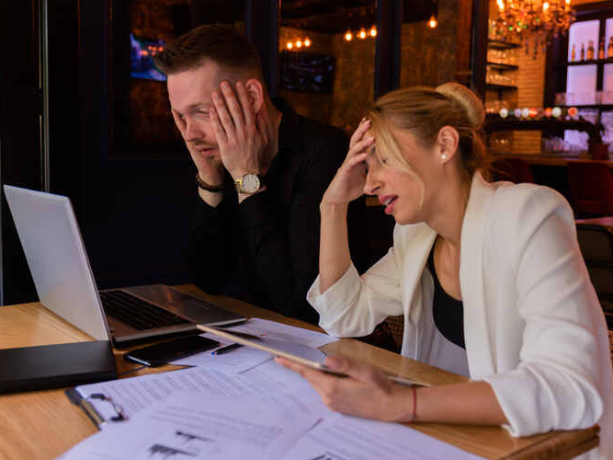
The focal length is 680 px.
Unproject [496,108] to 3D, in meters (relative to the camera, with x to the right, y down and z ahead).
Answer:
(2.89, -1.85, 10.40)

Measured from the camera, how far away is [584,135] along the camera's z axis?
1086 centimetres

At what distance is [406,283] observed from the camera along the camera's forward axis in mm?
1470

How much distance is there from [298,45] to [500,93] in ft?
27.7

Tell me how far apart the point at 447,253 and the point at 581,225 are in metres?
1.90

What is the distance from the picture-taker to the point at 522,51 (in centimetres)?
1105

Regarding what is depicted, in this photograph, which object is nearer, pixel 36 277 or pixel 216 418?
pixel 216 418

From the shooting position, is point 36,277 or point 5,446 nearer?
point 5,446

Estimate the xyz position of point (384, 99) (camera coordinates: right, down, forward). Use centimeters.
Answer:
(16, -27, 140)

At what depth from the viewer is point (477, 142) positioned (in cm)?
141

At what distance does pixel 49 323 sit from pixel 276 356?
618mm

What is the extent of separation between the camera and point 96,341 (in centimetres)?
127

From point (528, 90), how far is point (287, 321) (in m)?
10.5

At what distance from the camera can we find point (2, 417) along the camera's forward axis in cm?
98

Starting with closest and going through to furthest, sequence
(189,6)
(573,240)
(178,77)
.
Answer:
1. (573,240)
2. (178,77)
3. (189,6)

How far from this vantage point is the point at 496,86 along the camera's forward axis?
10682 mm

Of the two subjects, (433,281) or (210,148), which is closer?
(433,281)

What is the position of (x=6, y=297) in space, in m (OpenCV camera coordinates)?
(-1.04, 0.23, 2.37)

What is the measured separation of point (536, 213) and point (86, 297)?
2.67 feet

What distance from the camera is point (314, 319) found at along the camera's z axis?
178 centimetres

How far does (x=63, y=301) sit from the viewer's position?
1417 millimetres

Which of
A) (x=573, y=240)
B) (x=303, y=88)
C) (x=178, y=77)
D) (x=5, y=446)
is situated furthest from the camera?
(x=303, y=88)

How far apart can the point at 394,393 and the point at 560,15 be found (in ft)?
27.1
